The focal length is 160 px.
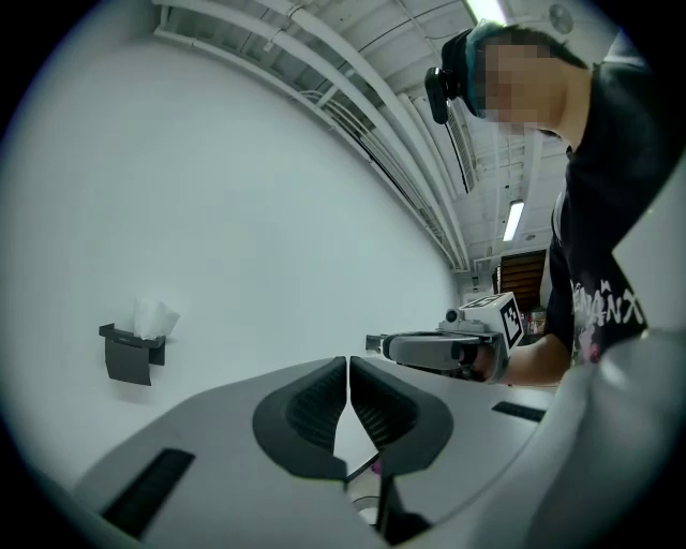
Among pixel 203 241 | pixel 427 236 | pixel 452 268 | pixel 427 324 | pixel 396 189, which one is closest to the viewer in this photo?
pixel 203 241

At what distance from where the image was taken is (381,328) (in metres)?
1.104

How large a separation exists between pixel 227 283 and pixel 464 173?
6.911 ft

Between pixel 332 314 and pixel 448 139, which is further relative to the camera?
pixel 448 139

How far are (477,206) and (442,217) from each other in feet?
2.705

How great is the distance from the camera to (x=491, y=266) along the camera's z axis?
11.436 feet

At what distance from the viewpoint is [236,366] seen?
0.449m

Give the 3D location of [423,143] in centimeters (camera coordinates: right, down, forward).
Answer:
(63.6, -106.2, 101.4)

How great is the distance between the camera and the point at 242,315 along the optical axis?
1.653ft

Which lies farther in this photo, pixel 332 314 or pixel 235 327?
pixel 332 314

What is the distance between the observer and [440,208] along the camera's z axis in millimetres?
1761

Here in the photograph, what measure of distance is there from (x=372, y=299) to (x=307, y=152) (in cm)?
103.9

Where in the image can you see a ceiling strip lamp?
(512, 220)

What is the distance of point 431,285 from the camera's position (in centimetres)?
220.5

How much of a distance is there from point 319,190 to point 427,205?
157.9 cm

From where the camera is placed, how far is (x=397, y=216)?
1.629 m

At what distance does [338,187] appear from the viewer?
100.4 cm

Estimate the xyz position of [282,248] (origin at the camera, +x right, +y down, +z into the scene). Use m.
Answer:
(-0.268, -0.113, 0.663)
